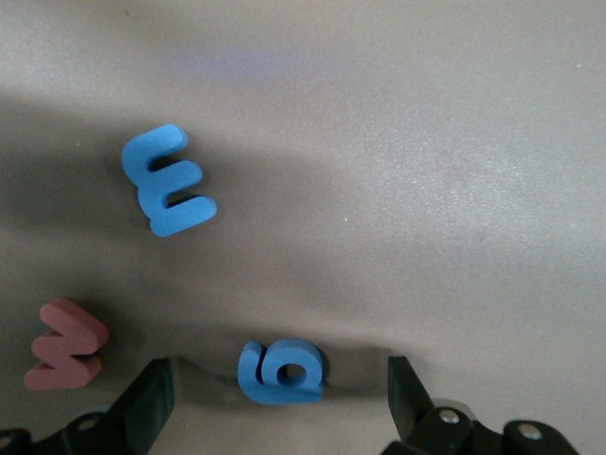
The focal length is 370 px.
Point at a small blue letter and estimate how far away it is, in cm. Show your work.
Location: (281, 372)
Opposite edges: (237, 374), (322, 369)
Size in the image = √((322 − 237)² + (374 − 369)²) = 85 px
Physical size ≈ 3.3 cm
Distance = focal length × physical size / size in the image = 370 × 3.3 / 85 = 14.4 cm
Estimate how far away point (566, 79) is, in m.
0.136
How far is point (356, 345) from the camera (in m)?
0.148
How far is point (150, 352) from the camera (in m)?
0.147
